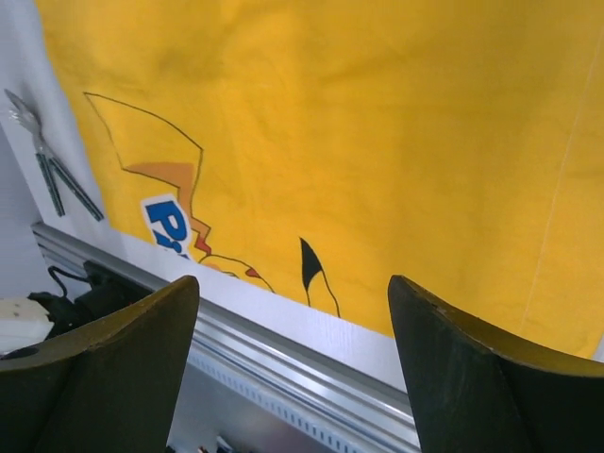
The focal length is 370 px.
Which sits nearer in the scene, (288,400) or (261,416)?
(288,400)

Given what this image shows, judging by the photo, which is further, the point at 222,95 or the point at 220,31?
the point at 222,95

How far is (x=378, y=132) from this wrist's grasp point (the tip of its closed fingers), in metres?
0.137

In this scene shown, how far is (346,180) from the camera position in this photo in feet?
0.894

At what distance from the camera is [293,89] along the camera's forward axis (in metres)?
0.264

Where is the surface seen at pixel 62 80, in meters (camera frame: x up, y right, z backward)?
(0.175, -0.281, -0.430)

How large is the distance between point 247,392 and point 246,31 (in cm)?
44.7

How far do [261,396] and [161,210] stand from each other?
0.278 meters

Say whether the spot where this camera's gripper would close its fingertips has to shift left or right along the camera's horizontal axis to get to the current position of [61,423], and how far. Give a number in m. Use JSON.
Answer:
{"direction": "left", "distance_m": 0.038}

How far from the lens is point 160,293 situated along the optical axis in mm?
116

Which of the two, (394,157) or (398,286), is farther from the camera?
(394,157)

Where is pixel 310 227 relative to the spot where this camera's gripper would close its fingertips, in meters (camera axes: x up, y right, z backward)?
(0.022, 0.011, -0.164)

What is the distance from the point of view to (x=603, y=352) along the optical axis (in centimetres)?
22.5

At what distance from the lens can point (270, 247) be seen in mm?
354

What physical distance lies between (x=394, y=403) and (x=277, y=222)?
210 mm

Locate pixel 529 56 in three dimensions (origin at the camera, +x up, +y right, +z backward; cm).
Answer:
(8.6, 11.3, -18.1)

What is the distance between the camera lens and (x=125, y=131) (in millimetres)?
406

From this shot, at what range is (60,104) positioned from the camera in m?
0.463

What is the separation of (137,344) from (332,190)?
8.29 inches

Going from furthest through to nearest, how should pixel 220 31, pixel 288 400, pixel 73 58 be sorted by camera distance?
pixel 288 400 > pixel 73 58 > pixel 220 31

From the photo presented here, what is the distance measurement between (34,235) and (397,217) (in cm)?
79.9

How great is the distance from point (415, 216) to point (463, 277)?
54 mm

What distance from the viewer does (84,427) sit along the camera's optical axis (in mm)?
70

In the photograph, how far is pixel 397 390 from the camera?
13.77 inches

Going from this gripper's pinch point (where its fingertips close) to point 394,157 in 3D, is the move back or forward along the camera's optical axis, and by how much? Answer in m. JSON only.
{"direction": "forward", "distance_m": 0.095}

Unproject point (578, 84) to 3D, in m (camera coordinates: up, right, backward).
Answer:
(0.070, 0.133, -0.175)

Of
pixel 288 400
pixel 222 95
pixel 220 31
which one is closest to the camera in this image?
pixel 220 31
